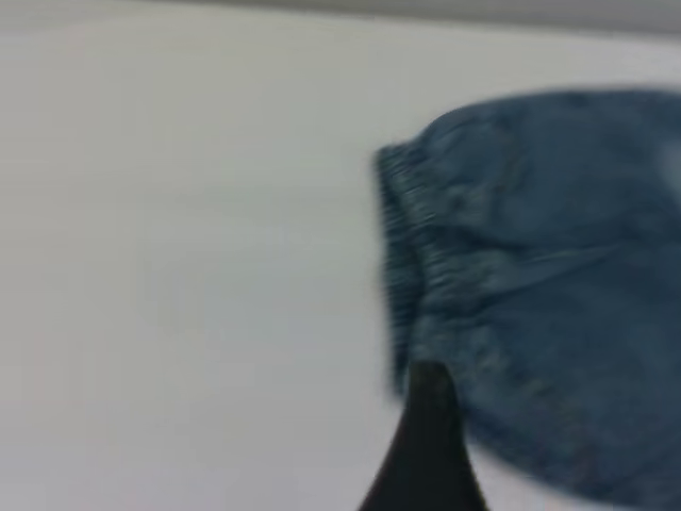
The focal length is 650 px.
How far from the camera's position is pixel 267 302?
19.93 inches

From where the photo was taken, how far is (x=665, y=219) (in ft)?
1.68

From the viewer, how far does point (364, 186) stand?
0.57 metres

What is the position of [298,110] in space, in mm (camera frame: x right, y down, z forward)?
(-46, -143, 610)

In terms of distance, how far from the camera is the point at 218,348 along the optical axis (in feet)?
1.59

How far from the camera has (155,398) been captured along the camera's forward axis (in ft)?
1.51

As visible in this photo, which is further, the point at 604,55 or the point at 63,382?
the point at 604,55

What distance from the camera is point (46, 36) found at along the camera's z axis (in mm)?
613

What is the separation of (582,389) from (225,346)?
259 mm

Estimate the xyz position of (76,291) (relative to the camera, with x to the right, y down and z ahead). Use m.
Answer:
(-0.202, 0.021, 0.490)

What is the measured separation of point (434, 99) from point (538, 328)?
0.25 meters

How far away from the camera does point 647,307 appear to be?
48.9cm

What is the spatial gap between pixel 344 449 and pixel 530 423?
129 millimetres

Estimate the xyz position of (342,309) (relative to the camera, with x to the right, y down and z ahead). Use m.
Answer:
(-0.004, 0.036, 0.504)

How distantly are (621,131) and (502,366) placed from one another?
9.86 inches

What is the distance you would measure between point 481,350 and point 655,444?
5.20 inches

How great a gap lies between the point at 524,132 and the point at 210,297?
0.30 m

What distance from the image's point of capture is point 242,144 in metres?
0.59

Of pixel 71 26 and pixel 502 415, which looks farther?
pixel 71 26

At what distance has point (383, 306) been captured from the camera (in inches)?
19.58
